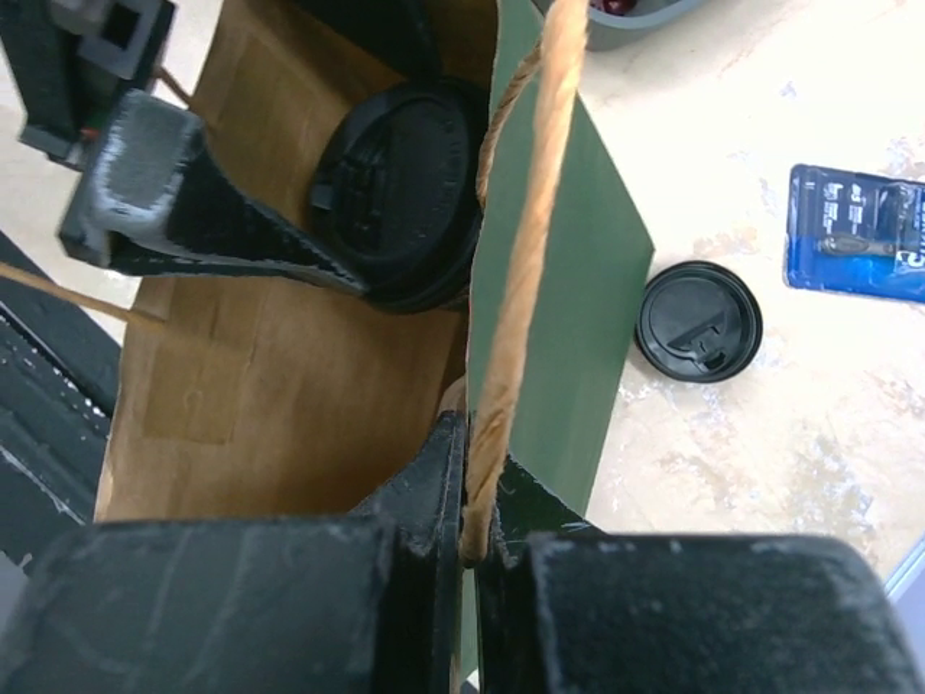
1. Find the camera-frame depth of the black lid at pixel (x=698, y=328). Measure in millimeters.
432 millimeters
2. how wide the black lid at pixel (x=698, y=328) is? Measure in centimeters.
8.8 centimeters
